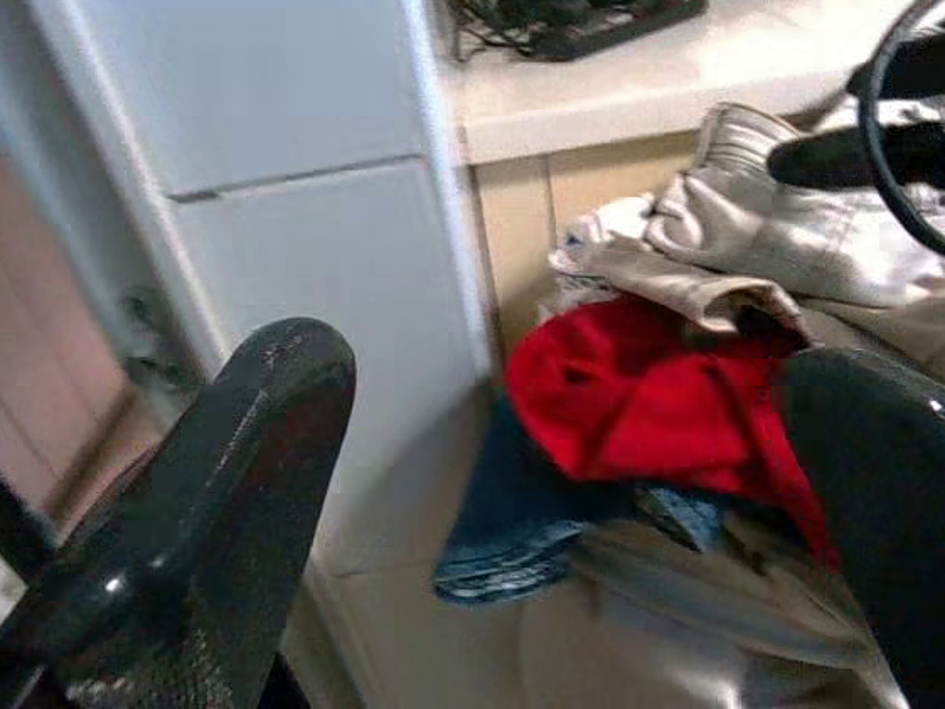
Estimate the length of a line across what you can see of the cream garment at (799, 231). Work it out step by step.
True size ≈ 14.3 cm
Endpoints: (692, 168), (915, 300)
Size in pixels = sqrt((915 - 692)^2 + (300 - 168)^2) = 259 px
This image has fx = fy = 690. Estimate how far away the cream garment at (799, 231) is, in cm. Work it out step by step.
Depth = focal length * true size / size in pixels = 690 * 14.3 / 259 = 38.1 cm
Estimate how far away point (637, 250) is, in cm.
36.8
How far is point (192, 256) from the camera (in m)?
0.316
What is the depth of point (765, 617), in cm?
28.6
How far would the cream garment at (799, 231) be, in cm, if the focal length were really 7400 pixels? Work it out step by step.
Depth = focal length * true size / size in pixels = 7400 * 14.3 / 259 = 408.6 cm
